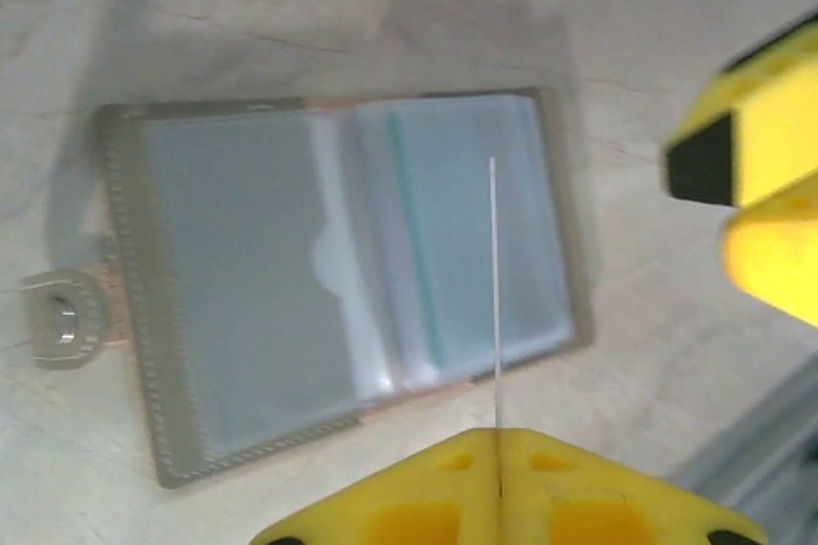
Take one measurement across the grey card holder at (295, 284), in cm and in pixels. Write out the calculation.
True size ~ 18.0 cm
Edge pixels: (27, 316), (574, 223)
Size in pixels = sqrt((574 - 27)**2 + (316 - 223)**2) = 555 px
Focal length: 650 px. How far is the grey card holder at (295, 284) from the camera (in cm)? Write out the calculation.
Depth = focal length * true size / size in pixels = 650 * 18.0 / 555 = 21.1 cm
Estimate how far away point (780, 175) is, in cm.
17.2
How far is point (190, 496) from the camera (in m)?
0.178
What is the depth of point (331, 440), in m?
0.202
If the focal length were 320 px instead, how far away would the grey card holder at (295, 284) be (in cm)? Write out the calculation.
Depth = focal length * true size / size in pixels = 320 * 18.0 / 555 = 10.4 cm
